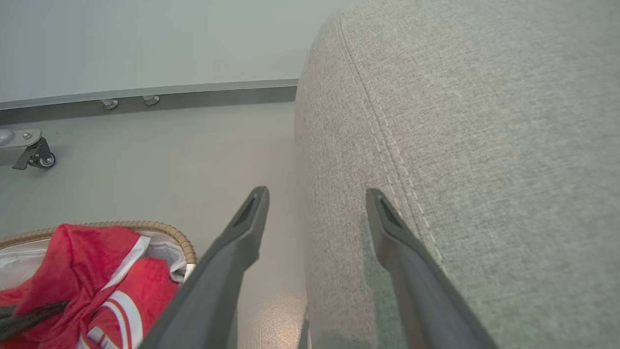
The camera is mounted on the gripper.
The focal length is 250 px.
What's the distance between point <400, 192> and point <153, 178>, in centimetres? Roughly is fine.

53

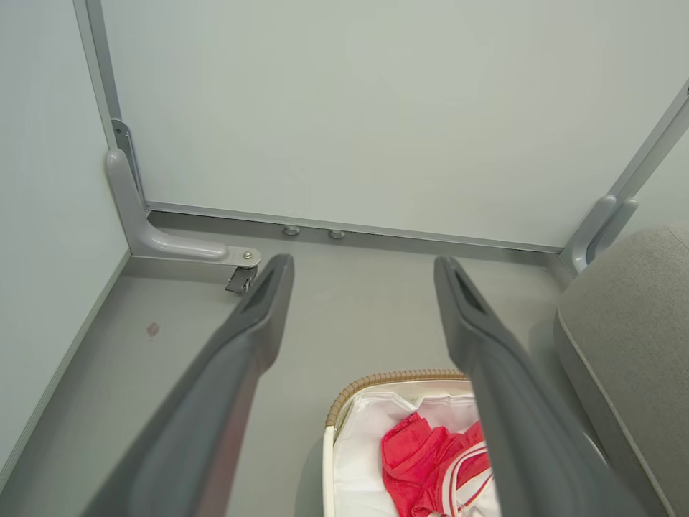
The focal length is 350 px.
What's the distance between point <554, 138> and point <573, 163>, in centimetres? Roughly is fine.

8

